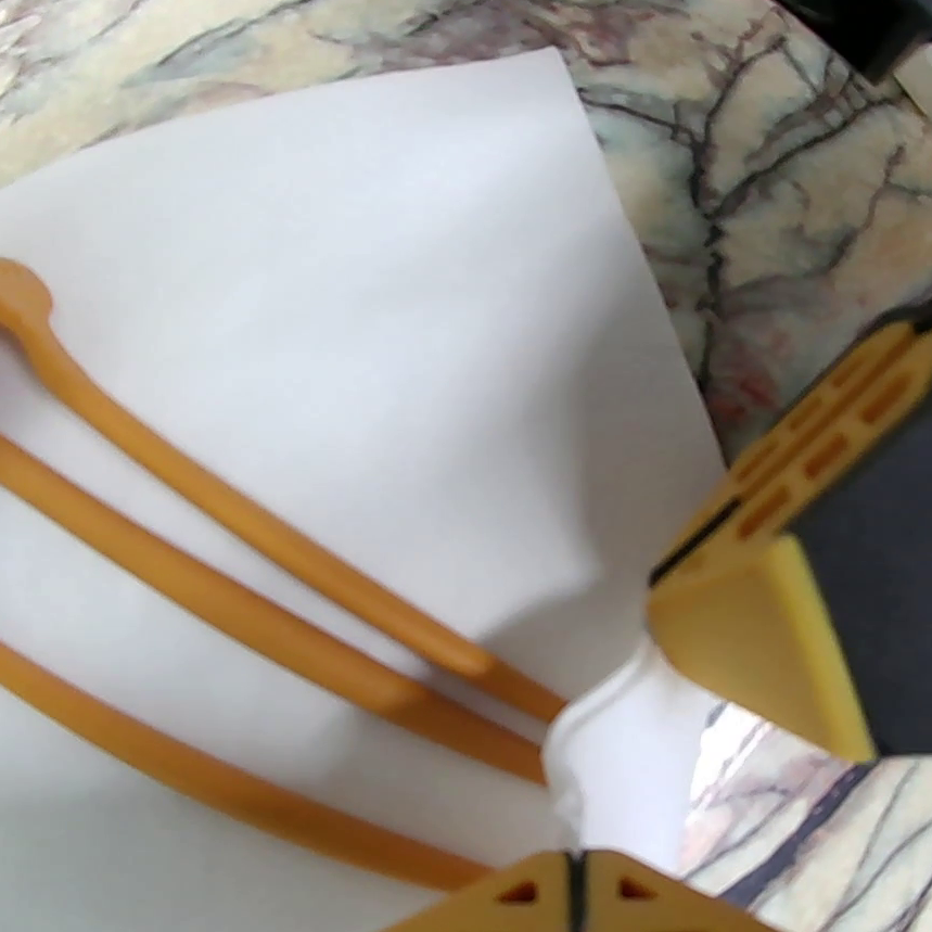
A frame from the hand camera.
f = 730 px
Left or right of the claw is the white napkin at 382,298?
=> left
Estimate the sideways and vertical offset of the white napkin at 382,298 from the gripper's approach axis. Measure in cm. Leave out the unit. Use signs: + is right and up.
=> -2.7, 6.2
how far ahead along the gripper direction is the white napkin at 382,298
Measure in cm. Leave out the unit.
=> 7.0
